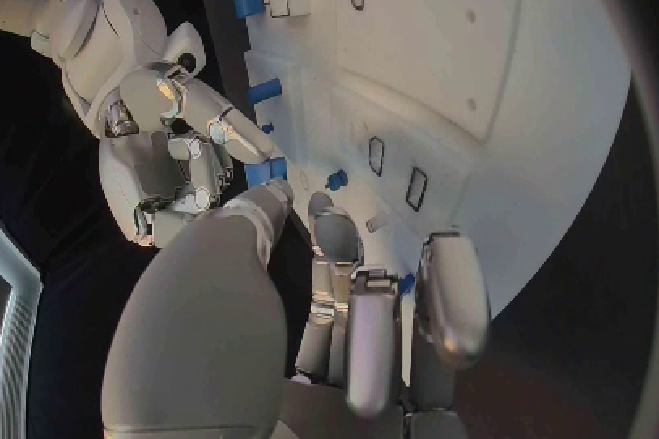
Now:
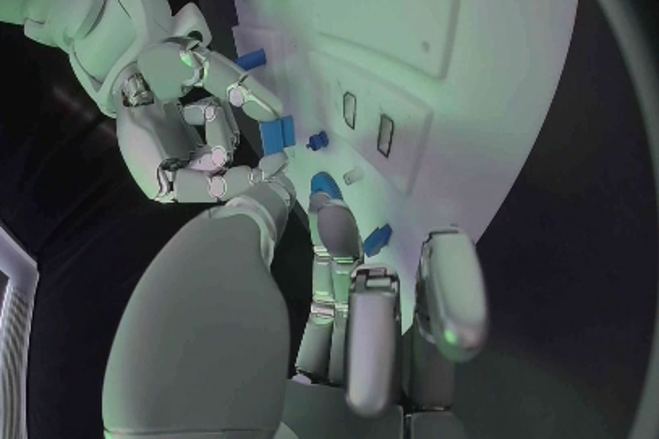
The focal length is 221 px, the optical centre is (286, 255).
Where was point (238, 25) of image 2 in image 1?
[251, 51]
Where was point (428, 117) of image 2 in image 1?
[467, 178]
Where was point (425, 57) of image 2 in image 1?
[470, 116]
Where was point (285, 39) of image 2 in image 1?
[304, 71]
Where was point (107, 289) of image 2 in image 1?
[110, 308]
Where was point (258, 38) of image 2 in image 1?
[272, 66]
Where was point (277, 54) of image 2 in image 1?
[294, 85]
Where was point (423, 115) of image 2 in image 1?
[462, 176]
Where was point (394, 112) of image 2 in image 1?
[428, 167]
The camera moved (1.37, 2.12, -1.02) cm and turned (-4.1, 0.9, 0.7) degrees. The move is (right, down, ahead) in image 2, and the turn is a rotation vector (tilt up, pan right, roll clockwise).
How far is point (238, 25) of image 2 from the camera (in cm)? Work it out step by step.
Match in image 1: (251, 51)
Lens distortion: too large to triangulate
Depth ≈ 27.7 cm
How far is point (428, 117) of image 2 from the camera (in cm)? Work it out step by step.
Match in image 1: (467, 178)
Lens distortion: too large to triangulate
Depth ≈ 9.8 cm
